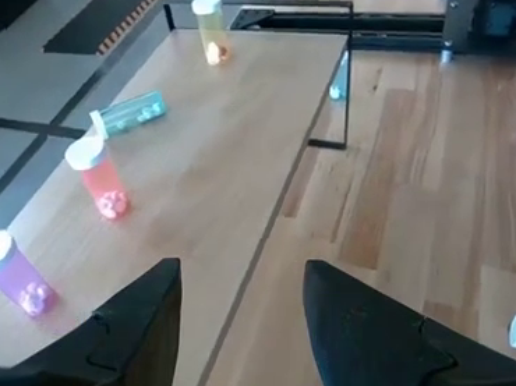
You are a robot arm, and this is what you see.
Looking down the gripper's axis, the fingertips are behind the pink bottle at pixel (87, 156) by 0.193 meters.
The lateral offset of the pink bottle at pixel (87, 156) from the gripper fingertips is 0.091 meters left.
